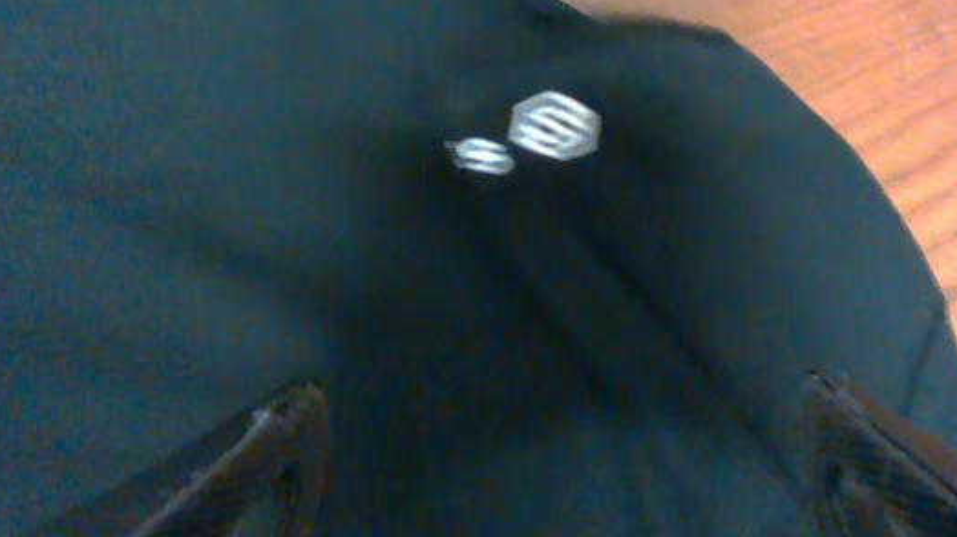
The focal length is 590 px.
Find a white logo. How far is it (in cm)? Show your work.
Pixel: (556, 123)
Endpoints: (514, 113), (598, 137)
Span in pixels = √((598 − 514)² + (137 − 113)²) = 87 px
Actual span ≈ 2.5 cm
Depth = focal length × actual span ÷ span in pixels = 590 × 2.5 ÷ 87 = 17.0 cm
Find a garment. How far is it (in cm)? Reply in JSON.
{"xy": [559, 320], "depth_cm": 15.8}
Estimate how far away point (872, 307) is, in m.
0.16
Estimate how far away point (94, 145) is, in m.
0.16
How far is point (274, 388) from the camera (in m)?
0.15
